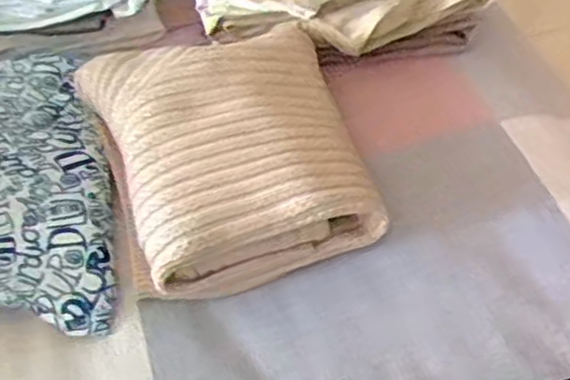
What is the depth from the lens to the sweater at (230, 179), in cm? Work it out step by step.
Edges: (159, 46), (233, 295)
True span across the view ≈ 19.8 cm
Span in pixels = √((233 − 159)² + (295 − 46)²) = 260 px
Focal length ≈ 750 px
Distance from the camera = focal length × true span / span in pixels = 750 × 19.8 / 260 = 57.1 cm
